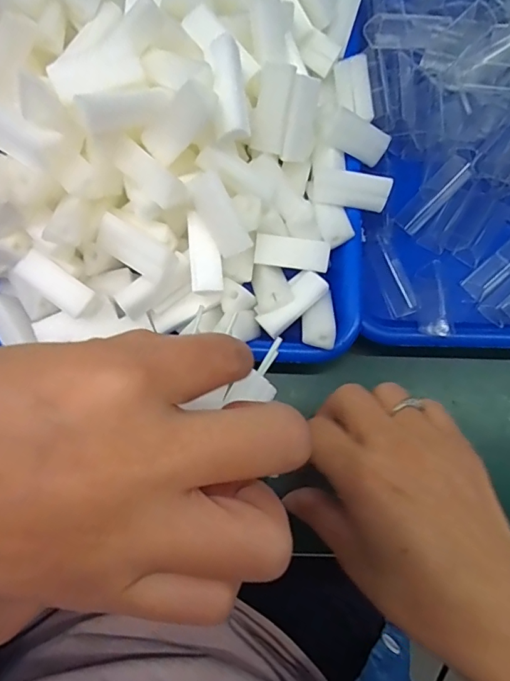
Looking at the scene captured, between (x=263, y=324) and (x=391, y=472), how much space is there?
0.122 meters

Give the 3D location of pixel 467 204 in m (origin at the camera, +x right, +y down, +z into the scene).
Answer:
(0.146, -0.094, 0.323)

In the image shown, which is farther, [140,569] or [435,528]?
[435,528]

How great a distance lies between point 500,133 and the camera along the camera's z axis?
0.314 m

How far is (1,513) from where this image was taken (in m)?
0.106

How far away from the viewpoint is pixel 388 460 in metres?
0.202

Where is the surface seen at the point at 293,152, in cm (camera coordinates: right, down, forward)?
(2.3, -11.3, 28.1)

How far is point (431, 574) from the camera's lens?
181 millimetres

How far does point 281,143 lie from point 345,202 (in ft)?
0.178

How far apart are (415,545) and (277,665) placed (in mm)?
256

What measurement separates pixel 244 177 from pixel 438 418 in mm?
165

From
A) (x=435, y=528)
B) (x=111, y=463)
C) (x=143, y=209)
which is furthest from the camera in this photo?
(x=143, y=209)

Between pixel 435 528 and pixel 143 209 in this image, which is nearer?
pixel 435 528

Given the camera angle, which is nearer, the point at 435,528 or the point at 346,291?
the point at 435,528

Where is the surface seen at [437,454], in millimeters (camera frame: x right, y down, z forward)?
(82, 51, 212)

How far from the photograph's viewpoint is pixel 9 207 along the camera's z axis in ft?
0.794

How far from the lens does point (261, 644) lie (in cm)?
37.9

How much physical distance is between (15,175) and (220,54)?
0.384 feet

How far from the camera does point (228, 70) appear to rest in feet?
0.764

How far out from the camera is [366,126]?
0.962ft

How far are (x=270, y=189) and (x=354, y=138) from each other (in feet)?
0.234

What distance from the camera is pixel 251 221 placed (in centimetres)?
26.3

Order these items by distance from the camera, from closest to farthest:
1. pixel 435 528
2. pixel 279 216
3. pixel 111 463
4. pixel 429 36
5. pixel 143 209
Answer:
pixel 111 463 < pixel 435 528 < pixel 143 209 < pixel 279 216 < pixel 429 36
